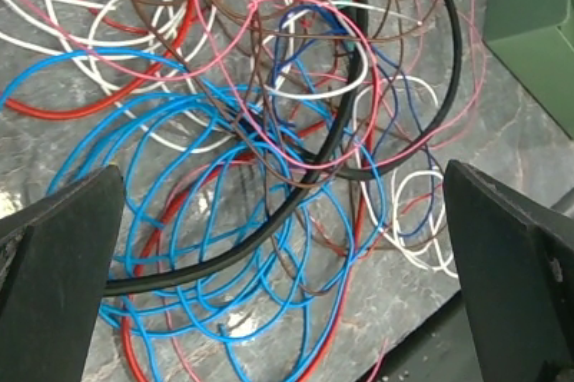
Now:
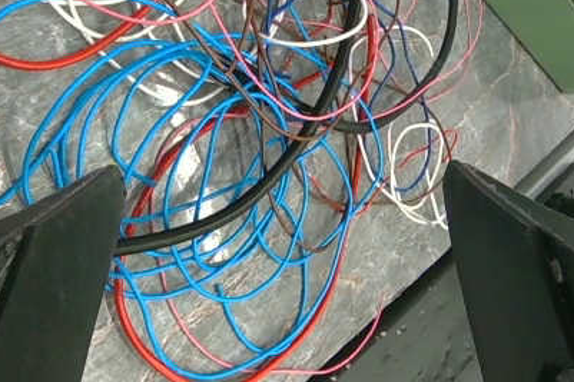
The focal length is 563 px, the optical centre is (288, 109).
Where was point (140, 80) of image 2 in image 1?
[153, 129]
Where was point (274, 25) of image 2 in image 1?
[280, 76]
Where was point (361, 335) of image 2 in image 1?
[362, 379]
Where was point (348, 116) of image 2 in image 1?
[352, 163]
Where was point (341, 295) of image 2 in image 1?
[342, 338]
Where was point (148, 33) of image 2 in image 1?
[161, 85]
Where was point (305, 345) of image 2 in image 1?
out of view
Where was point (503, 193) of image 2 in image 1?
on the gripper
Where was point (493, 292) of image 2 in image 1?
on the gripper
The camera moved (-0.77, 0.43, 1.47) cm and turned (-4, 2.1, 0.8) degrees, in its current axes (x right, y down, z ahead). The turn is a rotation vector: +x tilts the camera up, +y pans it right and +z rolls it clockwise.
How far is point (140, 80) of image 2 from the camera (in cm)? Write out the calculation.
In image 1: (153, 129)
Lens distortion: small
Corrected for the turn = (153, 129) rotated by (4, -2.1, -0.8) degrees = (131, 92)
Shift in y = 92 - 80 = 12 px
Pixels from centre = 92 - 109 = -17 px
Depth = (focal length × move down - pixels from centre × move ahead) / shift = (563 × 0.43 - (-17) × 1.47) / 12 = (242.09 - (-24.99)) / 12 = 267.08 / 12 = 22.3 cm
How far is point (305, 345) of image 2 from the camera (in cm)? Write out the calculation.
In image 1: out of view, so can't triangulate
Estimated depth ≈ 26.6 cm
